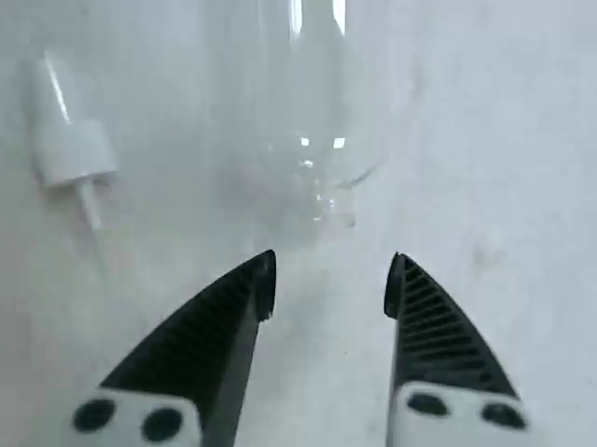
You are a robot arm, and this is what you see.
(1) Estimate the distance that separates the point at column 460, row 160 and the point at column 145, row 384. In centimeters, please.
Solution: 12 cm
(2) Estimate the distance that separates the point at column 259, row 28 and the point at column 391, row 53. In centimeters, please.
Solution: 5 cm
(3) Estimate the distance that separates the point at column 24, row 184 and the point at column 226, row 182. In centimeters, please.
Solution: 7 cm
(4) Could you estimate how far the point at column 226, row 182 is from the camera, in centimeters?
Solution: 15 cm
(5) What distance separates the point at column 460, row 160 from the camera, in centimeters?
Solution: 15 cm
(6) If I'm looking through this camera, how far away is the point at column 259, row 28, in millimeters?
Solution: 142 mm
